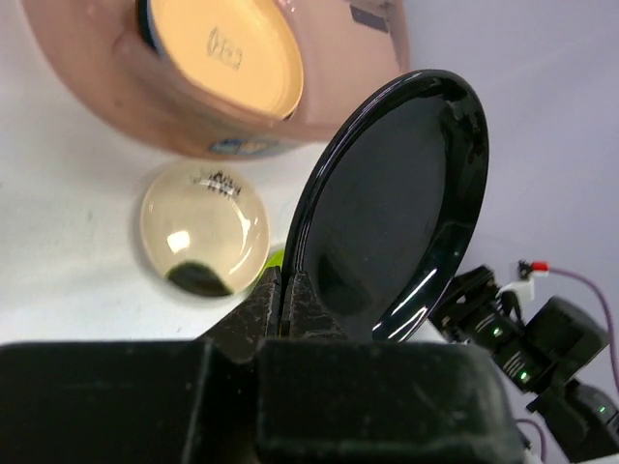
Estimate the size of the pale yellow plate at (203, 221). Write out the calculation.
True span: about 14.9 cm
Opposite edges: (205, 161), (205, 295)
Span in the image = 295 - 161 = 134 px
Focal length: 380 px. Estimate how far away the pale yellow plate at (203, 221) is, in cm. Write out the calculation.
Depth = focal length * true span / span in the image = 380 * 14.9 / 134 = 42.3 cm
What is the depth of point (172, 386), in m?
0.038
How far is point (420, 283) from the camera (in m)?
0.243
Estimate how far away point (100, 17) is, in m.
0.387
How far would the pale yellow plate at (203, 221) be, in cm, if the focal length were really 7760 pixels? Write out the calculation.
Depth = focal length * true span / span in the image = 7760 * 14.9 / 134 = 862.9 cm
